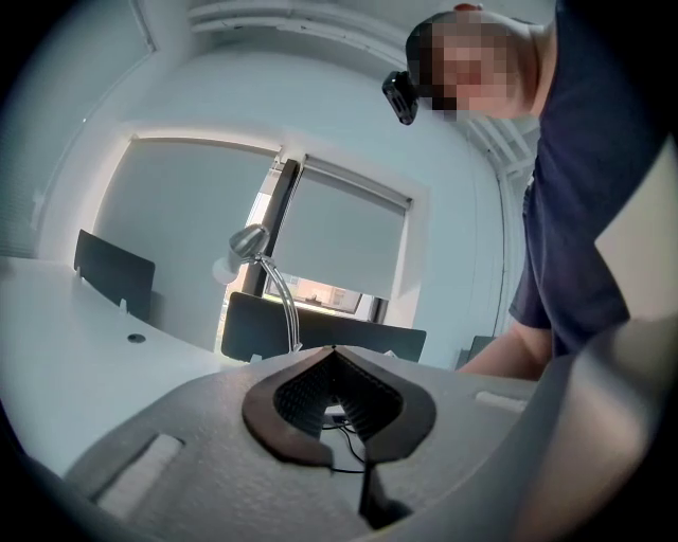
* **the lamp at pixel (254, 246) depth:** 23.6 cm.
* **distance between the lamp at pixel (254, 246) and point (208, 147):** 98.2 cm.
* **camera range to point (301, 250):** 77.9 cm.
